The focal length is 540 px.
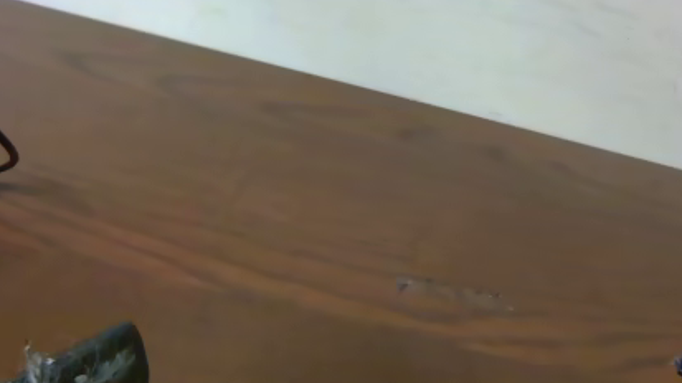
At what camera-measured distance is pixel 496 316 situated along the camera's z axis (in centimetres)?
33.7

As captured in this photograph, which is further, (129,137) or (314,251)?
(129,137)

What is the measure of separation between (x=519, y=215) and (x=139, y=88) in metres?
0.36

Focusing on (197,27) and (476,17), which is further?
(197,27)

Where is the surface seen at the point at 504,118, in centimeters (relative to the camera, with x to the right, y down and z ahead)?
(18.2, -8.2, 57.8)

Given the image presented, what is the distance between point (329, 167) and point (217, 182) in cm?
9.2

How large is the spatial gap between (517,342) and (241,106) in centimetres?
32.4

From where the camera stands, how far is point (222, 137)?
1.512 ft

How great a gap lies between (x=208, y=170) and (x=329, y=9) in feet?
0.77

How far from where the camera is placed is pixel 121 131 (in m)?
0.44

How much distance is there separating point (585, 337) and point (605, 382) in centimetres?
3.3

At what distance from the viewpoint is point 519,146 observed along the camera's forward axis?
0.54m

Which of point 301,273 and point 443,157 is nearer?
point 301,273

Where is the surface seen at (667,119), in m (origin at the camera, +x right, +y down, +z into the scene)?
(0.357, -0.079, 0.546)

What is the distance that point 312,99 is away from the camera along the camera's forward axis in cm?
54.6

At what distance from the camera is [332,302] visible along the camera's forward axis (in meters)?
0.33

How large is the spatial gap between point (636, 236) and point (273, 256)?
31.2cm

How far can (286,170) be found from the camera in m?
0.43

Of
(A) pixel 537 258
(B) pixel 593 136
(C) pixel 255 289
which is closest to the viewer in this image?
(C) pixel 255 289

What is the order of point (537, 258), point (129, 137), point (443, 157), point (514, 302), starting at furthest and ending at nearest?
point (443, 157) > point (129, 137) > point (537, 258) > point (514, 302)

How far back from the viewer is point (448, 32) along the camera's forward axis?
54.2 centimetres

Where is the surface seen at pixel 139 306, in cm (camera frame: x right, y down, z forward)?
(-10.8, 6.2, 30.6)

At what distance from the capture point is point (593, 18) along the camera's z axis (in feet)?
1.67
